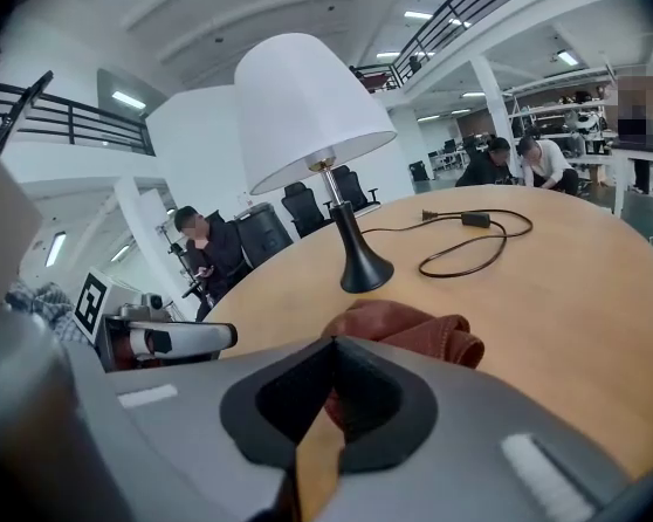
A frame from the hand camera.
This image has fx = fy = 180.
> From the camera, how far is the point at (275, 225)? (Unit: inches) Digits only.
88.0
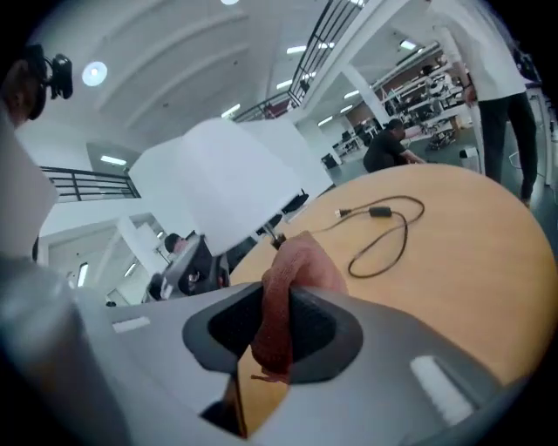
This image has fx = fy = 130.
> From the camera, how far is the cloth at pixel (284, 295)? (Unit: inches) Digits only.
3.7
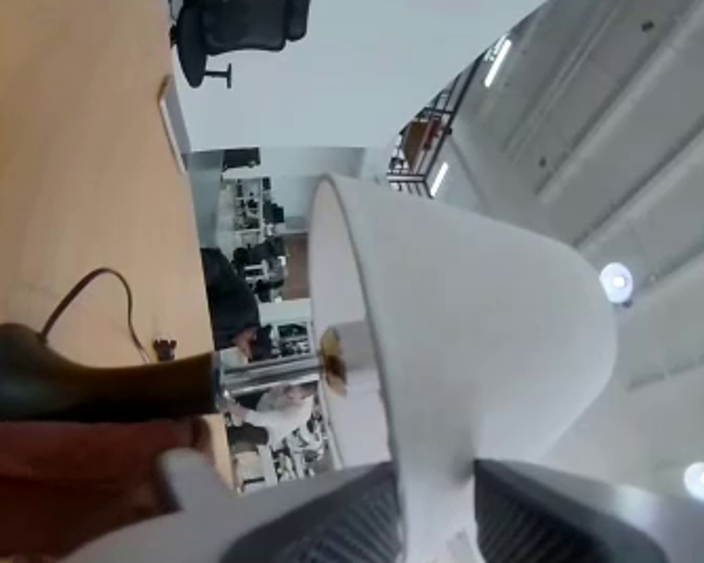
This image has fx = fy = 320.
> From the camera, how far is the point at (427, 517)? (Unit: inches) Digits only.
3.6
